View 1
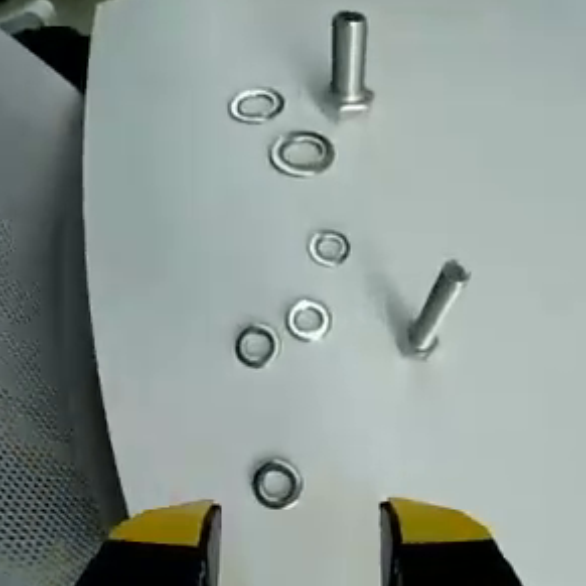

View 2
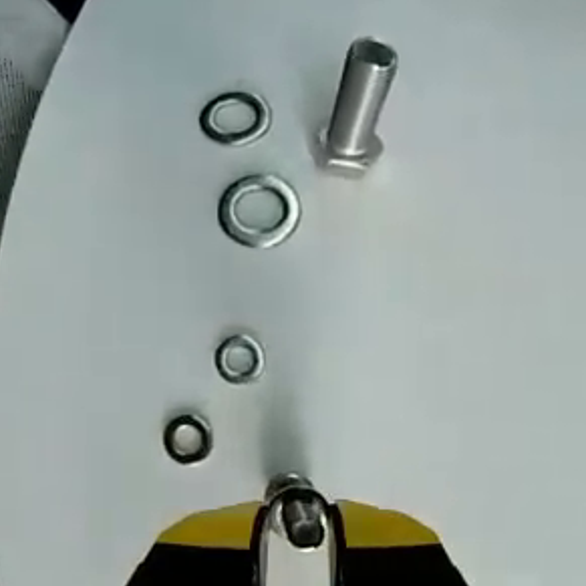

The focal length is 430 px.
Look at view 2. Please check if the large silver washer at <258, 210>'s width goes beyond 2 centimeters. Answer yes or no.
yes

